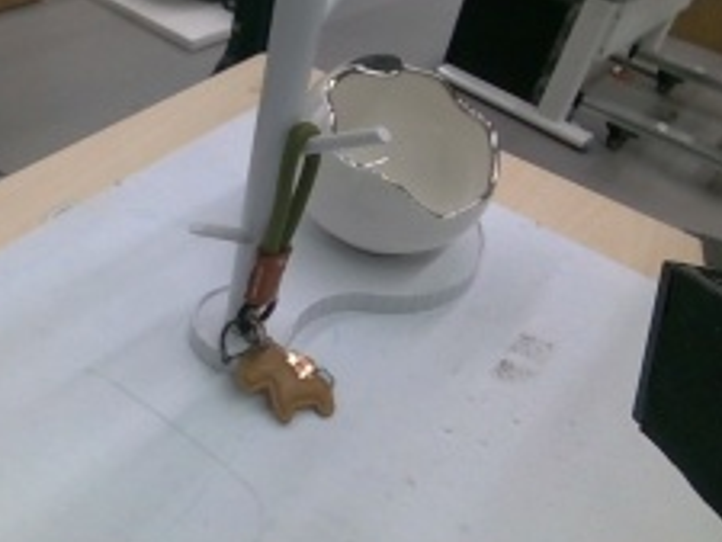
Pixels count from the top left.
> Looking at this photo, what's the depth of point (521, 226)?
roughly 55.7 cm
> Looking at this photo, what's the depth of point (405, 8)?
roughly 267.0 cm
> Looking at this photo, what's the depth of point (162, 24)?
roughly 208.7 cm
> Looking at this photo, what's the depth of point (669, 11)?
roughly 232.2 cm
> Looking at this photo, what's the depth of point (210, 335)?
roughly 38.4 cm
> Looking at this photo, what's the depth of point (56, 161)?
roughly 51.7 cm
